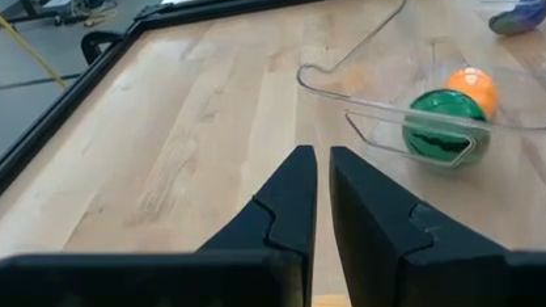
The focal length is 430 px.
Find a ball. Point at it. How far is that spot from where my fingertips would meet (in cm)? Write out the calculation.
Where the fingertips would meet: at (325, 168), depth ≈ 11.0 cm
Ball: at (470, 81), depth ≈ 37.6 cm
Forward = object depth - fingertip depth = 37.6 - 11.0 = 26.6 cm
Right of the fingertips ≈ 15.4 cm
Down from the fingertips ≈ -3.0 cm
Straight-line distance = sqrt(forward^2 + right^2 + down^2) = sqrt(26.6^2 + 15.4^2 + (-3.0)^2) = 30.9 cm
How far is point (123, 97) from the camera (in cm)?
55.8
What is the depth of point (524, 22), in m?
0.487
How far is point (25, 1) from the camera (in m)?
3.652
